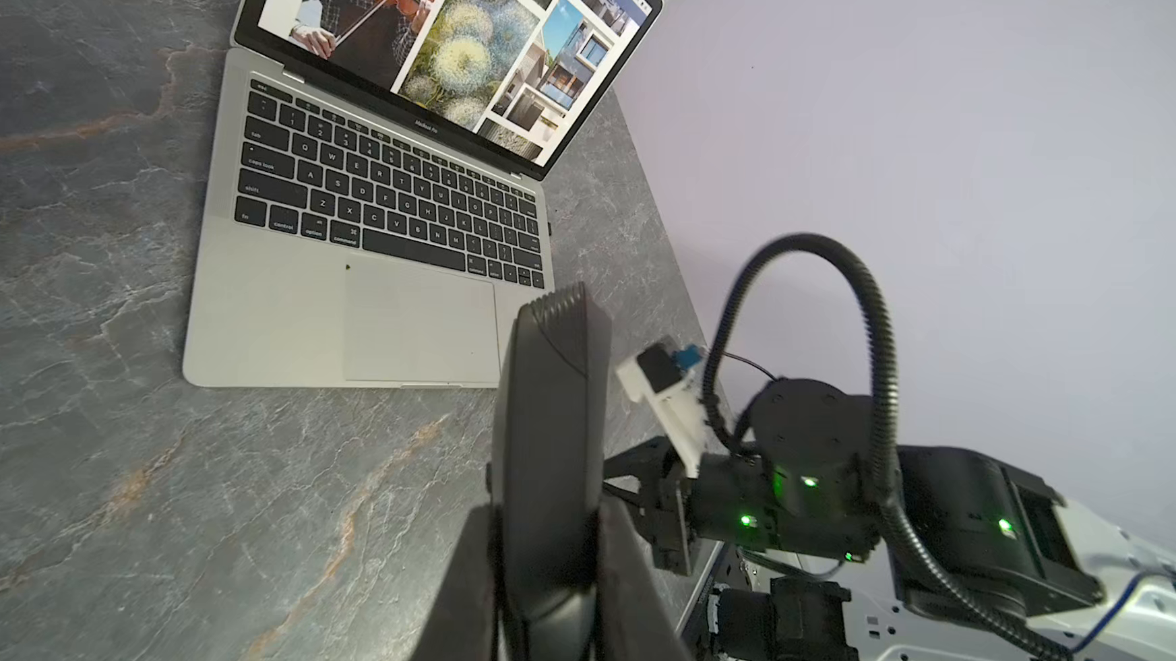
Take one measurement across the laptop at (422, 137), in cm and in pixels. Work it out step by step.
Real size ≈ 30.7 cm
Edge pixels: (219, 108), (559, 157)
Apparent size = √((559 - 219)² + (157 - 108)²) = 344 px
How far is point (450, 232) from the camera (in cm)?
39.9
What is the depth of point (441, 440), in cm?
34.5
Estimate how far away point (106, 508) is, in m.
0.211
